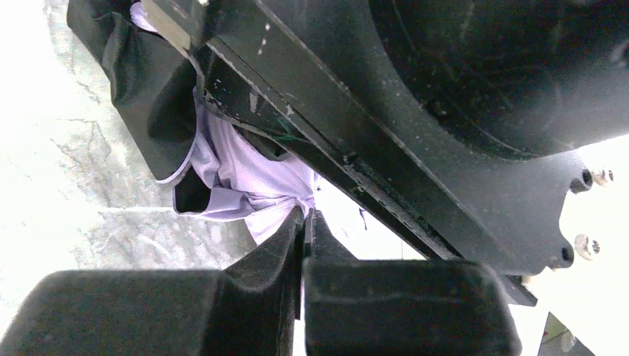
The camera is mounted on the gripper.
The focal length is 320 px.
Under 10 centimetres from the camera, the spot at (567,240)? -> Yes.
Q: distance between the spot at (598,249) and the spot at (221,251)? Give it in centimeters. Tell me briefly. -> Approximately 16 centimetres.
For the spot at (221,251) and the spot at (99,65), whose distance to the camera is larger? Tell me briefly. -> The spot at (221,251) is deeper.
